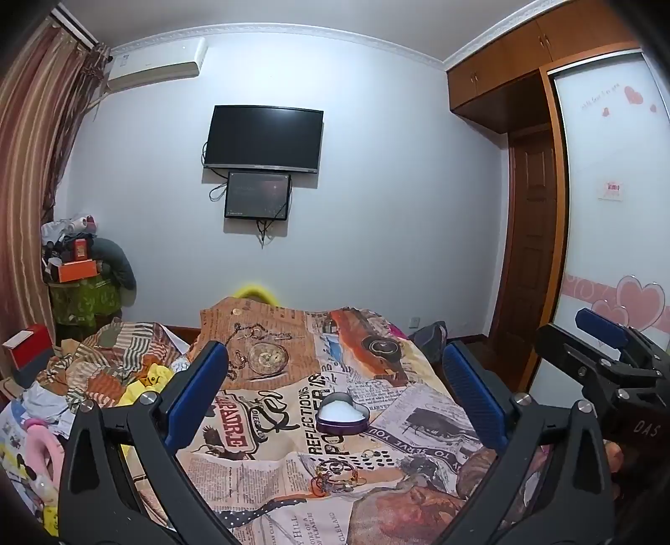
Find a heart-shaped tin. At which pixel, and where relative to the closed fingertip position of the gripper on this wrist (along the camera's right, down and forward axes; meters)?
(342, 413), offset (0.013, 0.236, 0.304)

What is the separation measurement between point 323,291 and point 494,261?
156.1 centimetres

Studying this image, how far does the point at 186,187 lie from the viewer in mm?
1378

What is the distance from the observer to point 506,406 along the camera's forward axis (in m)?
0.062

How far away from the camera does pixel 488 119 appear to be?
161.7 centimetres

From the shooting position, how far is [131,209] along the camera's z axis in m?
1.292

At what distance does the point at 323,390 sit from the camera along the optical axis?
0.515 m

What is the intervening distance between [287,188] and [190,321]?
1086 millimetres

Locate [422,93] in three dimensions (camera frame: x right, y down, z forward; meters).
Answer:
(0.681, -1.393, 1.600)

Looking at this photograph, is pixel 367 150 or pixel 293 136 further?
pixel 367 150

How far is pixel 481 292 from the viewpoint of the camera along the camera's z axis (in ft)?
6.723

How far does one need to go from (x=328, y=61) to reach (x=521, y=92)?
1364mm

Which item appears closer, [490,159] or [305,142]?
[305,142]

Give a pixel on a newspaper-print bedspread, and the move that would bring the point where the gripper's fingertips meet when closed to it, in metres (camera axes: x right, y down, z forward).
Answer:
[427, 415], offset (0.185, 0.258, 0.306)

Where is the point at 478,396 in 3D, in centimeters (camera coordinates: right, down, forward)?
(5.2, 4.6, 7.5)

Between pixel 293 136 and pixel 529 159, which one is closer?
pixel 293 136

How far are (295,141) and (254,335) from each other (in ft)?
3.873

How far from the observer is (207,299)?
1532 mm

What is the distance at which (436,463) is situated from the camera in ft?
0.934
